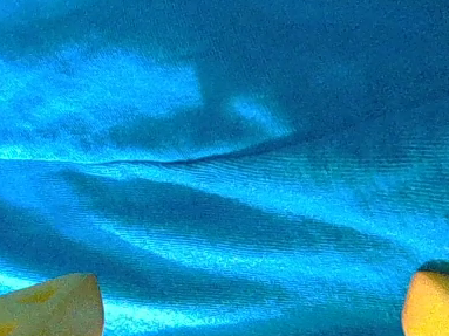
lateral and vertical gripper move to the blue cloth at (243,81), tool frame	0.3 cm to the left, 3.8 cm up
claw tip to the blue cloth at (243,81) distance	4.4 cm
